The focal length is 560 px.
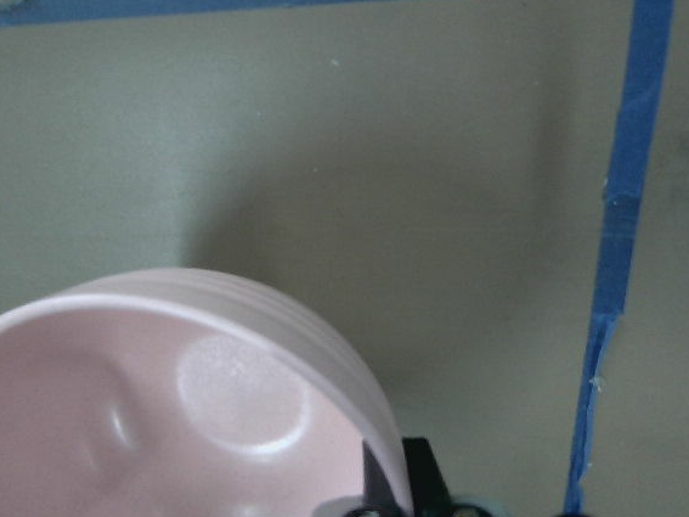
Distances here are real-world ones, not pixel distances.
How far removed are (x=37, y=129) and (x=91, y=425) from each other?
9.6cm

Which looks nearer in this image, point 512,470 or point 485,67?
point 485,67

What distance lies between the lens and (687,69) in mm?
148

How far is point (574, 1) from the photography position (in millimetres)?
147

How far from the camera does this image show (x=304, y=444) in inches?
7.18

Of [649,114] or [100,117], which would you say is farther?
[100,117]

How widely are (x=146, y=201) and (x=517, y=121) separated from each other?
120 millimetres

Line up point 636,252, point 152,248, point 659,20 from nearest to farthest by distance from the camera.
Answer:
point 659,20
point 636,252
point 152,248

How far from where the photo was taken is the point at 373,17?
0.512 feet

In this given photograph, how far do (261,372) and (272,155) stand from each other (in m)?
0.07

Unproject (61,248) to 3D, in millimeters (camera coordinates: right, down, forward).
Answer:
(-101, -3, 203)

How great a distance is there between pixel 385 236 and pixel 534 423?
3.46 inches

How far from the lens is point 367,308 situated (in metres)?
0.19

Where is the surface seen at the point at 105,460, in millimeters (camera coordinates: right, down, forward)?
(-74, 62, 174)

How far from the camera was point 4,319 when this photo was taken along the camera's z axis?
0.13m

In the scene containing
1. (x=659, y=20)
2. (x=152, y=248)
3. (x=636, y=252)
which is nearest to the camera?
(x=659, y=20)

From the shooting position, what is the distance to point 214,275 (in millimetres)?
150

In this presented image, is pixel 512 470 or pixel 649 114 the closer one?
pixel 649 114

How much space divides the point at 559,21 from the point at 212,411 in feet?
0.51

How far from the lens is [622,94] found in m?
0.15

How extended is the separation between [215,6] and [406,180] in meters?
0.07

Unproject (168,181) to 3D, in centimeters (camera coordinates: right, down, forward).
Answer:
(-5.7, -2.5, 18.5)

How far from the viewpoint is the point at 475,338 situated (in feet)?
0.62
